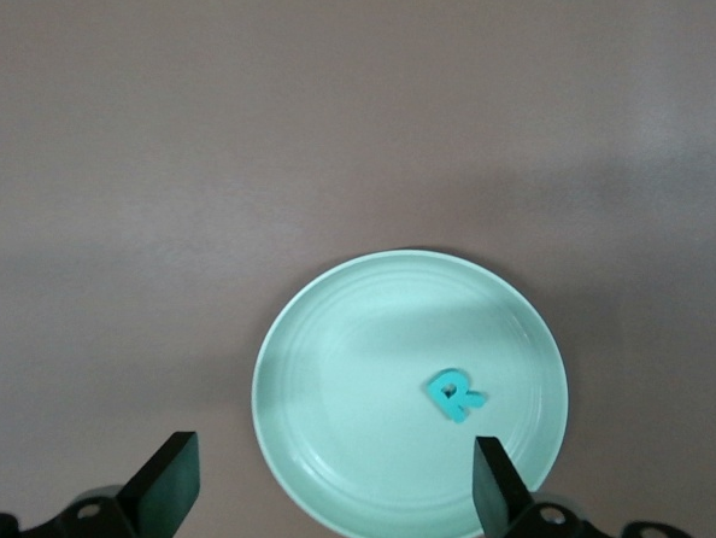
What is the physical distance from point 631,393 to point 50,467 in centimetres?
42.6

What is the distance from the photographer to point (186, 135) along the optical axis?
1.043ft

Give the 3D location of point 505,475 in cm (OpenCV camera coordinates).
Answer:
(3.9, 5.5, 12.1)

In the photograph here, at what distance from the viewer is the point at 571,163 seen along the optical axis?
0.297 m

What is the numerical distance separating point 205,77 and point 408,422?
0.268 meters

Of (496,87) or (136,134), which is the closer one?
(496,87)

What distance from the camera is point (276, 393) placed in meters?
0.312

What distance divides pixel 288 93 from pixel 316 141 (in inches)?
1.41

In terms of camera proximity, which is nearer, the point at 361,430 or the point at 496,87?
the point at 496,87

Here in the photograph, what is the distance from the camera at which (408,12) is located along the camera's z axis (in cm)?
29.8

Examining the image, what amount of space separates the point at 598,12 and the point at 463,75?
89 millimetres

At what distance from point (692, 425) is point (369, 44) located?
332 millimetres

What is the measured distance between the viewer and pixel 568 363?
0.310 meters

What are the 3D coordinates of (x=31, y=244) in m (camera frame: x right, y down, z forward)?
(-0.233, -0.017, 0.335)

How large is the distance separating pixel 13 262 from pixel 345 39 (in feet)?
0.921

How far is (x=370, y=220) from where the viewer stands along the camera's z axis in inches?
12.29

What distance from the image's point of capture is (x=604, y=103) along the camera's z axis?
0.292 m

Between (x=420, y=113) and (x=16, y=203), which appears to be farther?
(x=16, y=203)

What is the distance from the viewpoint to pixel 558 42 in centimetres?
29.1

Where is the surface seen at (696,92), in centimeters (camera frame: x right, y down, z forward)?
(21.0, -11.0, 28.7)

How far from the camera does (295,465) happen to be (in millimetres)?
316
